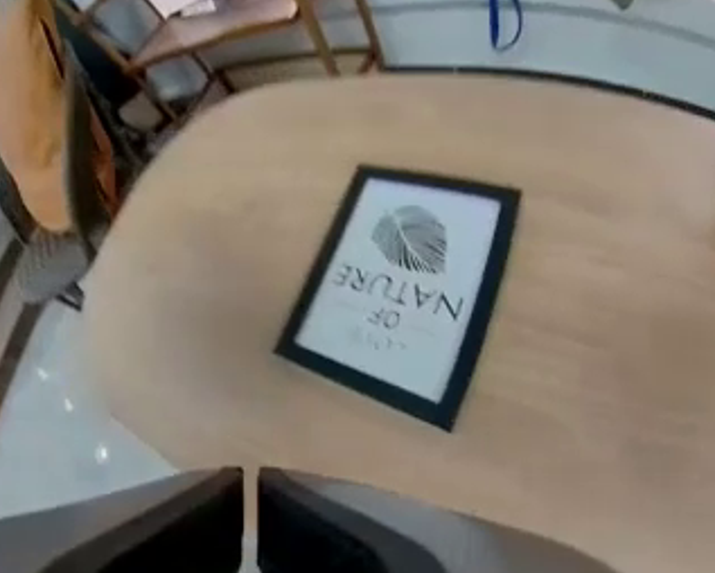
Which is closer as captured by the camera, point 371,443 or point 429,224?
point 371,443

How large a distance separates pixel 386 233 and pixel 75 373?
1.412 m

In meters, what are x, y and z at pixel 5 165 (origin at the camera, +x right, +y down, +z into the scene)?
(-0.857, -0.337, 0.547)

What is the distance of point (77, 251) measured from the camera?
0.563m

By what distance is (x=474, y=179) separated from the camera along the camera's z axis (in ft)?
1.058

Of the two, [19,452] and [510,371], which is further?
[19,452]

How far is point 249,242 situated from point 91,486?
119.5 centimetres

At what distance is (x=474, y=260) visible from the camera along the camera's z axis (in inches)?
11.43

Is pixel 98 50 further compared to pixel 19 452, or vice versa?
pixel 19 452

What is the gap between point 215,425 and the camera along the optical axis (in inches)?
10.98

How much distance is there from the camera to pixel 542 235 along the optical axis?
0.287m

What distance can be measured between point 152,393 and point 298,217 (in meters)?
0.246

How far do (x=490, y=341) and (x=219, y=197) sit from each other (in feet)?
1.103

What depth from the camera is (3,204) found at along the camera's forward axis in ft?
1.874

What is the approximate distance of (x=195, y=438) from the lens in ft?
0.909

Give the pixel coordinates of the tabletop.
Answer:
[659, 346]

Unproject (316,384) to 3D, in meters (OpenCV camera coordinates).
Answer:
(-0.032, 0.082, 0.277)

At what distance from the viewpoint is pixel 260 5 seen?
2.206 ft
